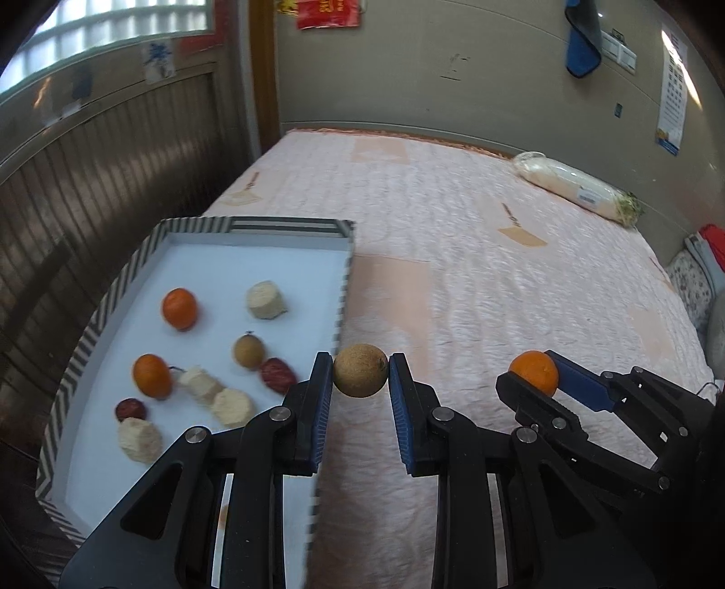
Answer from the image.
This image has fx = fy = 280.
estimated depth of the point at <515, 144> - 61.9 centimetres
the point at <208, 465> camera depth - 5.7 centimetres
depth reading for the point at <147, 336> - 19.3 centimetres
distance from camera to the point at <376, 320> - 22.0 centimetres
